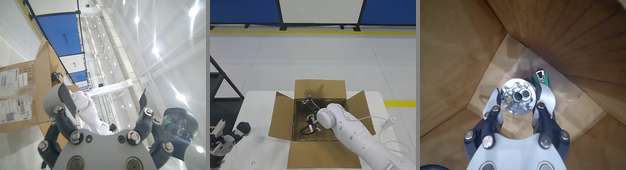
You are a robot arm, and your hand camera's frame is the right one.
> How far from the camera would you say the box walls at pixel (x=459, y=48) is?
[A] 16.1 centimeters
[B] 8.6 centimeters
B
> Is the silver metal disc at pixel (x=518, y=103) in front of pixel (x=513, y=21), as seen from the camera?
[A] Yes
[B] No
B
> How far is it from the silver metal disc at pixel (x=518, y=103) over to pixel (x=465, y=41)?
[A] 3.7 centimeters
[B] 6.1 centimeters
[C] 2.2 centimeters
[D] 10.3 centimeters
D
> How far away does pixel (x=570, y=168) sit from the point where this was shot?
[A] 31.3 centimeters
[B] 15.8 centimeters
B
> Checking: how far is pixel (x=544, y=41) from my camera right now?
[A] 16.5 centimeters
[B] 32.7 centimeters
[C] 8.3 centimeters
C
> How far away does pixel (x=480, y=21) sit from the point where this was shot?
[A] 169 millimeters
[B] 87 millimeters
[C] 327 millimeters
B
